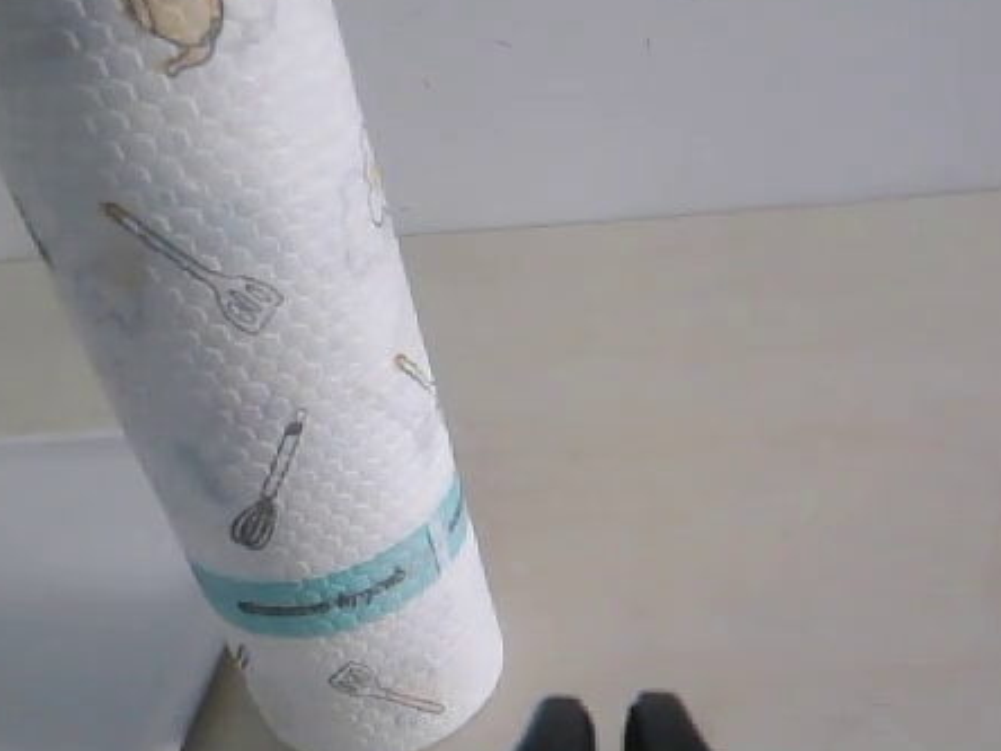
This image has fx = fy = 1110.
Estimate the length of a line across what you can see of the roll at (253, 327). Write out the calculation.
Real size: about 7.7 cm
Opposite edges: (110, 395), (399, 259)
Size in the image = sqrt((399 - 110)^2 + (395 - 259)^2) = 319 px
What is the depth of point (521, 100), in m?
0.63
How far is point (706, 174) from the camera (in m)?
0.65
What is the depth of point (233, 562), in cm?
29.6
